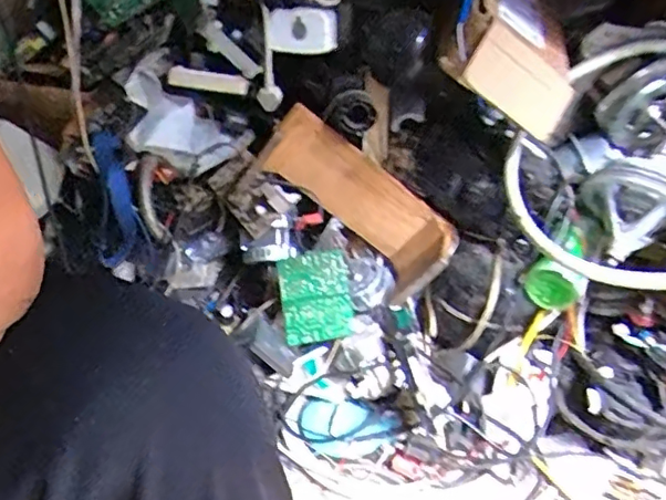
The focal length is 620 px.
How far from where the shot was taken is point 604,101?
788mm

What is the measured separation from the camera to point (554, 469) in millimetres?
832

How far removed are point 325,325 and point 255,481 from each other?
558 mm

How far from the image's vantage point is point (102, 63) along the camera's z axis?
86.3 centimetres

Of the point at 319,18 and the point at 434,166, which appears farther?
the point at 434,166

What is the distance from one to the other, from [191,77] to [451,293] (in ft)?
1.569

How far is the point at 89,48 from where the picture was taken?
33.68 inches

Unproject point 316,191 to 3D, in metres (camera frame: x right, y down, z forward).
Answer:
(-0.025, -0.091, 0.969)

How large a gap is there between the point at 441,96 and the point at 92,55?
487 millimetres

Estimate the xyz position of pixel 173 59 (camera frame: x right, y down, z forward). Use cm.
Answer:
(-22.5, -26.8, 86.9)

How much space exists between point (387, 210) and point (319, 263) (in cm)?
13.7

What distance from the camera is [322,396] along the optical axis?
87.1cm

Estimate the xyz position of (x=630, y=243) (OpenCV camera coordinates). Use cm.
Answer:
(39.3, -0.8, 81.7)

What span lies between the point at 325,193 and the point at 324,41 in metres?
0.231

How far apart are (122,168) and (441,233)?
1.525ft

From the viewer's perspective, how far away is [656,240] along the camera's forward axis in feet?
2.589

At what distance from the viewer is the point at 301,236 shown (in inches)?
36.90

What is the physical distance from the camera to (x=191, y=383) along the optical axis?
291 millimetres

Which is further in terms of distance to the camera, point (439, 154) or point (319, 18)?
point (439, 154)

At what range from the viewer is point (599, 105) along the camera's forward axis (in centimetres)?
79.1

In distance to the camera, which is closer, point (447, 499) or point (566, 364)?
point (447, 499)
